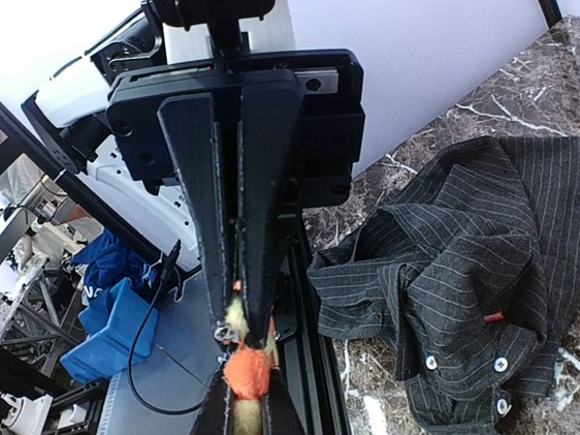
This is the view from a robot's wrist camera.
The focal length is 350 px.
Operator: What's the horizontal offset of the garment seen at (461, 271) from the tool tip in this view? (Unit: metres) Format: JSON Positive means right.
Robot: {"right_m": 0.144}
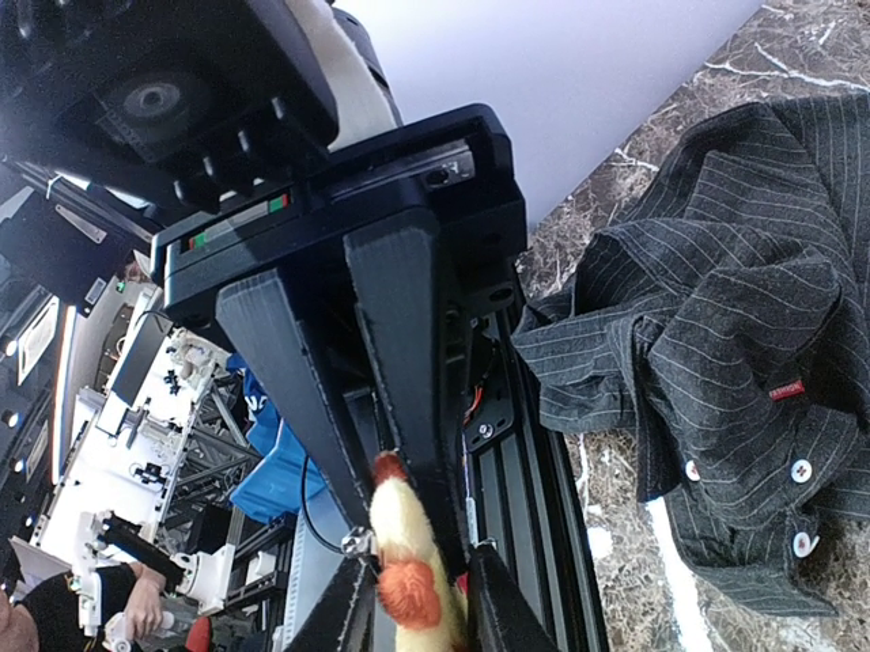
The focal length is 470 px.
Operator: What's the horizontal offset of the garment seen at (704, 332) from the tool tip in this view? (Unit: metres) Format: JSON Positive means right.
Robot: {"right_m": 0.118}
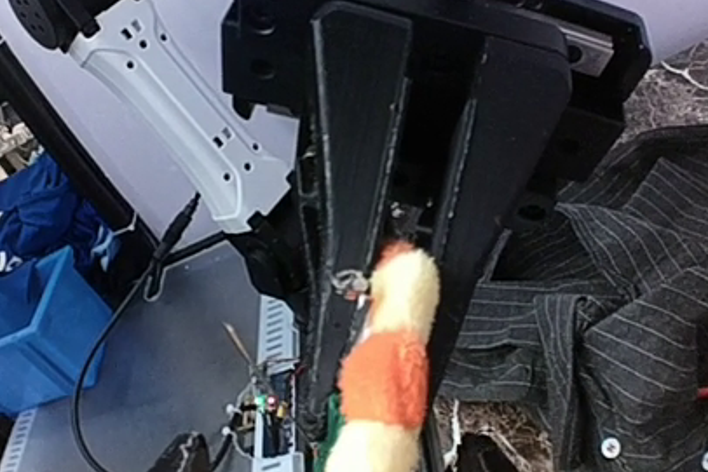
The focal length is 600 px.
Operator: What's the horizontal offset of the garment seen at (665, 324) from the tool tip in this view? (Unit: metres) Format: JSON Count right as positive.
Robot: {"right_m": 0.160}
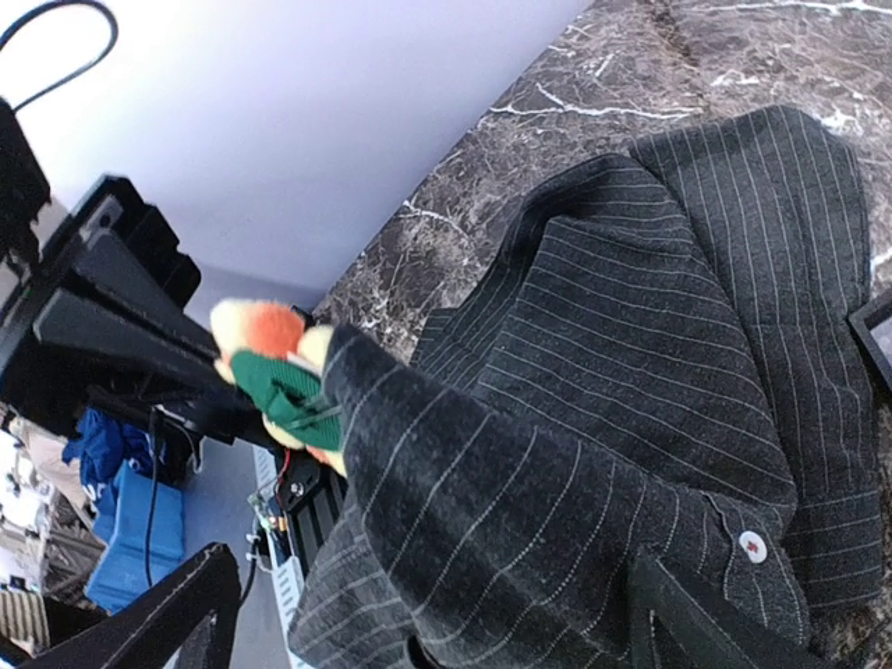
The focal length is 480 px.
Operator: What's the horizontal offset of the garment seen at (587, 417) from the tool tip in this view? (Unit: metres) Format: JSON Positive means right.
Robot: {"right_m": 0.078}
